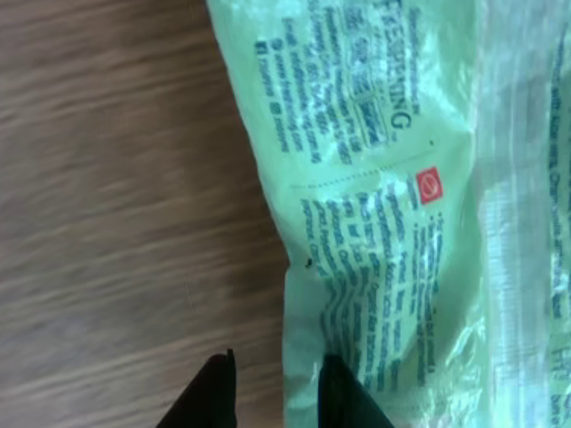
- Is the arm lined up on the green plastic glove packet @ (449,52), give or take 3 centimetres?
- nope
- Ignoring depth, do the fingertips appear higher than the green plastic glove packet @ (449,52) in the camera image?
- nope
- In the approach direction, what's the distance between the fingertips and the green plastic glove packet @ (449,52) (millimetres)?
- ~14 millimetres
